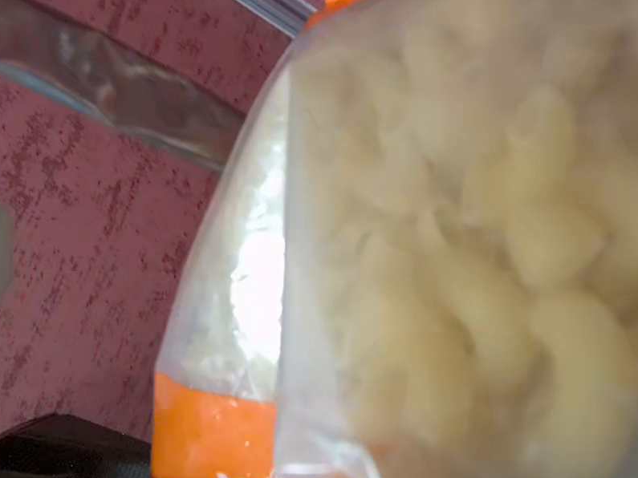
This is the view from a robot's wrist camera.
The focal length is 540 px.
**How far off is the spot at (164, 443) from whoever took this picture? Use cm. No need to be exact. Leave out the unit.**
15

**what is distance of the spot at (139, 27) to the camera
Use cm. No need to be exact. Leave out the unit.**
68

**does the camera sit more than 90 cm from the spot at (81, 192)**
Nope.

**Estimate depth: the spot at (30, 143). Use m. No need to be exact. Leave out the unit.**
0.63

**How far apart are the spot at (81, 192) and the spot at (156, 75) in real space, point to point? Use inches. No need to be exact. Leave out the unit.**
17

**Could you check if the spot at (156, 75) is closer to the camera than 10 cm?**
Nope.

